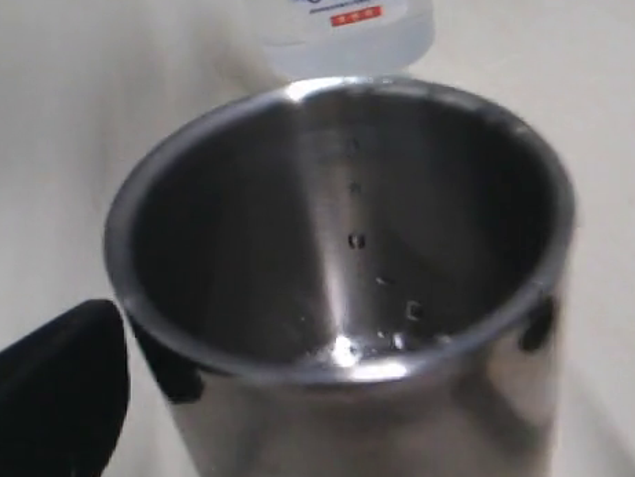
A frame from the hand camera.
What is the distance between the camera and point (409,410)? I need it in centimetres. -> Roughly 9.0 centimetres from the viewpoint.
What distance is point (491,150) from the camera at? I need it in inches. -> It's roughly 4.7 inches from the lens.
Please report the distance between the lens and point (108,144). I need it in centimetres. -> 28.3 centimetres or so.
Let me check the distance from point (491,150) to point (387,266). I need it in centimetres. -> approx 4.6 centimetres
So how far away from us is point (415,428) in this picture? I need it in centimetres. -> 9.3 centimetres or so.
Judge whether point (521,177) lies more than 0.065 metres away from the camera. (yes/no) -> yes
